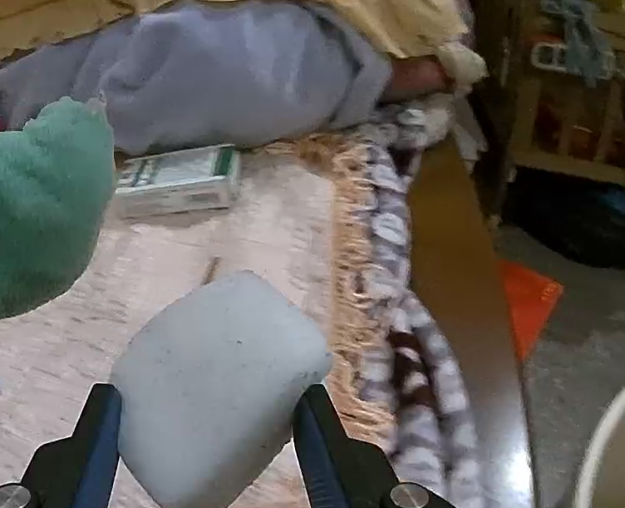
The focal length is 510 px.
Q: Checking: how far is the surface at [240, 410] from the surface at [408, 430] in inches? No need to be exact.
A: 6 in
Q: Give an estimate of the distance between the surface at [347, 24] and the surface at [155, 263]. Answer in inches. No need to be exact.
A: 10 in
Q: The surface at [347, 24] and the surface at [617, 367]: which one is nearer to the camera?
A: The surface at [347, 24]
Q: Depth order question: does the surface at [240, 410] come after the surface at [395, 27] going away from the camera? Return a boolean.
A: False
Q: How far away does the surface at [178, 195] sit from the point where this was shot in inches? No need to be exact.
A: 16 in
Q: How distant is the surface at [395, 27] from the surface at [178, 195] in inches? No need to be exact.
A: 9 in
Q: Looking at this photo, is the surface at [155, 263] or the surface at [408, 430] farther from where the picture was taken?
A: The surface at [155, 263]
